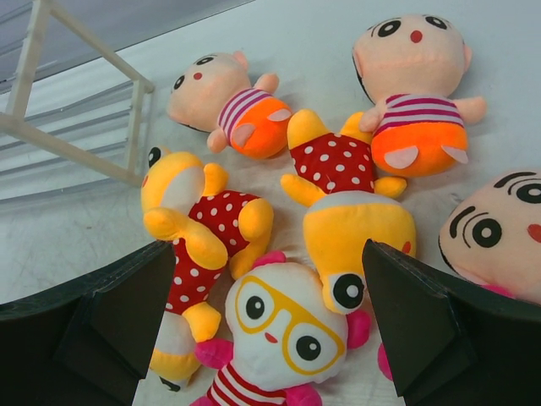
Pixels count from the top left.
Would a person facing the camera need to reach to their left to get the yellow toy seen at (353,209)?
yes
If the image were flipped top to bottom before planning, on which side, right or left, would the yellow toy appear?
right
